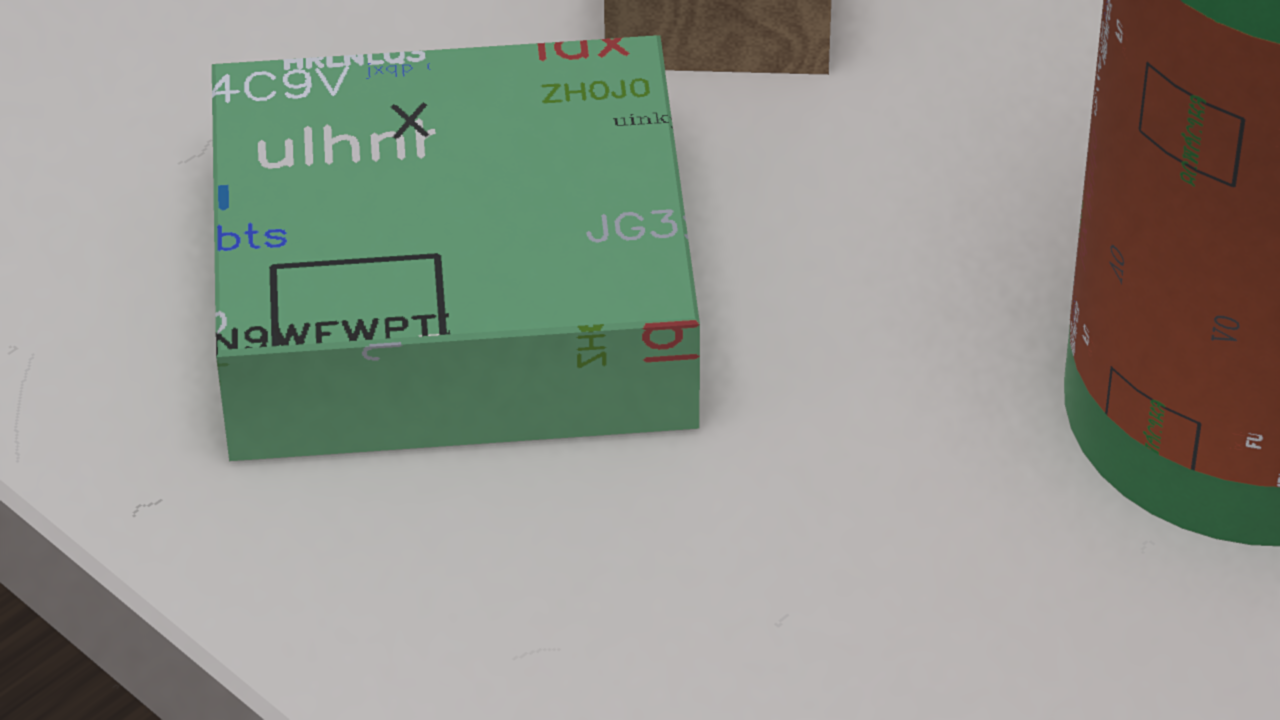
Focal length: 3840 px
Looking at this photo, what's the depth of the spot at column 249, row 241?

About 65.8 cm

How far is the box @ column 450, row 249 from me, looking through this camera?

About 65.6 cm

I'm wondering how far the box @ column 450, row 249 is from the spot at column 408, row 321.

About 1.8 cm

Range to the spot at column 1076, row 391?

About 65.6 cm

